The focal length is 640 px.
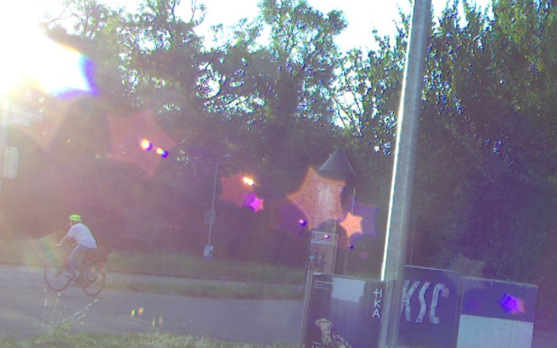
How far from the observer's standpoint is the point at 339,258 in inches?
894

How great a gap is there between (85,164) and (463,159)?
93.8ft

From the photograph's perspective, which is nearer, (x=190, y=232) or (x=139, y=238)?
(x=139, y=238)

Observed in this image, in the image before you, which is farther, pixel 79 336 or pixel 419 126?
pixel 79 336

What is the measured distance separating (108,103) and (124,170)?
4.99 meters

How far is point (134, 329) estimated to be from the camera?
10.0 metres

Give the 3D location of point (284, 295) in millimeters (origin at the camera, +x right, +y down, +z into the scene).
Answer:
(198, 3587, 19790)

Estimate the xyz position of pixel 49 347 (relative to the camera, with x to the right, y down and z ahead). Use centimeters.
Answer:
(-247, 185, 741)

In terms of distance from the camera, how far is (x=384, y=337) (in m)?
3.74

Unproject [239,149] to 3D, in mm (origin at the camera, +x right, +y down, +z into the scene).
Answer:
(-2893, -1791, 53517)

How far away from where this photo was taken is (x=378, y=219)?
6453 cm

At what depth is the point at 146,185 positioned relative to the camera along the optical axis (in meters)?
43.9

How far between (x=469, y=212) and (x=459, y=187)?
4.57 feet

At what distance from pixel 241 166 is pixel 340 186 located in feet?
101

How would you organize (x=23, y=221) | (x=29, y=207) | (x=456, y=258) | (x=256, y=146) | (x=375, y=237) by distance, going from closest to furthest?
(x=456, y=258) → (x=29, y=207) → (x=23, y=221) → (x=256, y=146) → (x=375, y=237)

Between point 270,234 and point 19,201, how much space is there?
820 inches

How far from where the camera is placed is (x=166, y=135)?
48.6 meters

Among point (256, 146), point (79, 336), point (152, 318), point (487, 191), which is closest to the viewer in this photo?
point (79, 336)

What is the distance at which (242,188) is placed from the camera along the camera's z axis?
5179cm

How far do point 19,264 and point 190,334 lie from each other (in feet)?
49.9

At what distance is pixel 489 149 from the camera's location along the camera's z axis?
18218 millimetres

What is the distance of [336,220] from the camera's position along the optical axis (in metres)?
22.8

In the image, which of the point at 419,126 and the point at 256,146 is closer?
the point at 419,126
